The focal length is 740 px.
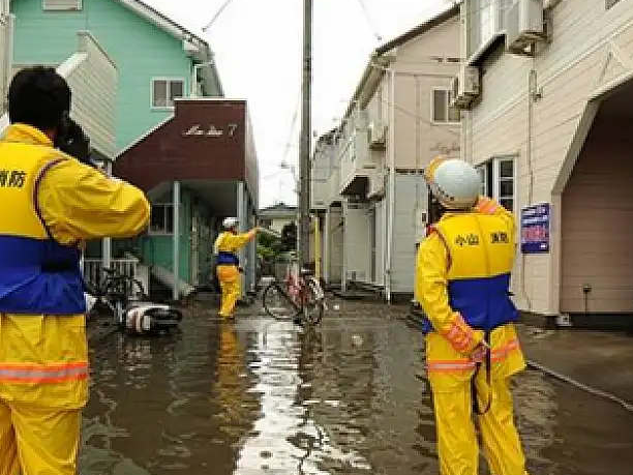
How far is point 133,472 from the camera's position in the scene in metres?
4.36

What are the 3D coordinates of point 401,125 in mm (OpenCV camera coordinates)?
(2333, -3054, 20240)

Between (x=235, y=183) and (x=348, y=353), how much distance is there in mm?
9003

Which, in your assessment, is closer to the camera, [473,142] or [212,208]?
[473,142]

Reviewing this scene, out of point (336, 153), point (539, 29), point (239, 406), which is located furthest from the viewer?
point (336, 153)

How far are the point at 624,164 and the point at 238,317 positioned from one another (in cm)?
742

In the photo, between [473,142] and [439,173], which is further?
[473,142]

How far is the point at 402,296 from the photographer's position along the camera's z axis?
1951 centimetres

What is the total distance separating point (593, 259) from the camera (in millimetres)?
11288

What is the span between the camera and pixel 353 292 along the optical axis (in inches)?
955

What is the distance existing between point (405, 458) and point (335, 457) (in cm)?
45

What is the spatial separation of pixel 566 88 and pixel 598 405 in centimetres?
544

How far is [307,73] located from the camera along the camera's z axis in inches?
617

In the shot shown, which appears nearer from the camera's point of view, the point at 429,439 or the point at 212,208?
the point at 429,439

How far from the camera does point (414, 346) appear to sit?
1050cm

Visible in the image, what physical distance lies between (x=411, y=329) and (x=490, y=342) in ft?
30.0

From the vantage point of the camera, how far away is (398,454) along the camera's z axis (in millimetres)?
4839

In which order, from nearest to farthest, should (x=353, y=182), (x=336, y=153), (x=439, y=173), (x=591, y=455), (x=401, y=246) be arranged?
1. (x=439, y=173)
2. (x=591, y=455)
3. (x=401, y=246)
4. (x=353, y=182)
5. (x=336, y=153)

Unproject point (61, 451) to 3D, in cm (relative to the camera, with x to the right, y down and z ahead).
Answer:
(-90, 76, 258)

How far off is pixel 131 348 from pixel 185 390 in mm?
3118

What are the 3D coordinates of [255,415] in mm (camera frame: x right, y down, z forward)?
(-486, 1429, 5884)

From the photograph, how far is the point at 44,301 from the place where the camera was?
2.56m

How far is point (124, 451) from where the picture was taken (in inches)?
189
